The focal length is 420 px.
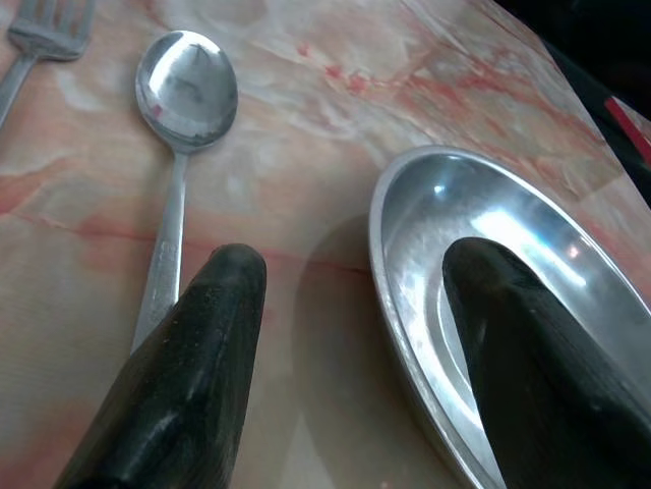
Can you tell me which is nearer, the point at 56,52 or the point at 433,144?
the point at 56,52

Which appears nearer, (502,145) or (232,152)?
(232,152)

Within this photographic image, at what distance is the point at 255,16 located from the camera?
25.2cm

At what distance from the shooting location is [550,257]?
228mm

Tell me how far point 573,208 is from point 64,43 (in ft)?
1.142

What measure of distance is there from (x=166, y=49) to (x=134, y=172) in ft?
0.171

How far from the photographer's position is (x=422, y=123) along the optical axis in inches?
11.03

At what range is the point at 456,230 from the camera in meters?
0.203

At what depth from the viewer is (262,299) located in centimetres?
9.9

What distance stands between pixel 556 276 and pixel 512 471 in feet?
0.599

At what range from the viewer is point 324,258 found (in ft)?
0.541

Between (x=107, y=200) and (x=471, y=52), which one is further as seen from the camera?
(x=471, y=52)

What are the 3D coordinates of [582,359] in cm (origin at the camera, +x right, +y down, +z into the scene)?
(3.8, 1.7, 6.1)

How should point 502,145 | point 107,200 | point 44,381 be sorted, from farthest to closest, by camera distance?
point 502,145
point 107,200
point 44,381

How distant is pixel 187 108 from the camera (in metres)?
0.157

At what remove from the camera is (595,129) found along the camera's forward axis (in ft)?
1.741

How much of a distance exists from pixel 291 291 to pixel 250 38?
165mm

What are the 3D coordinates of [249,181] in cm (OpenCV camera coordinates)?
(-3.3, -2.6, 17.0)

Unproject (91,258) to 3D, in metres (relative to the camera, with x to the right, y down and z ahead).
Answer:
(-0.070, 0.004, 0.121)

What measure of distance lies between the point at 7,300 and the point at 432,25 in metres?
0.452

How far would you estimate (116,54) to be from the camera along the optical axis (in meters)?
0.174

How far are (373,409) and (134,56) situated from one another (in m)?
0.175

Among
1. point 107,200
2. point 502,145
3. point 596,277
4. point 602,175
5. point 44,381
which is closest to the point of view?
point 44,381
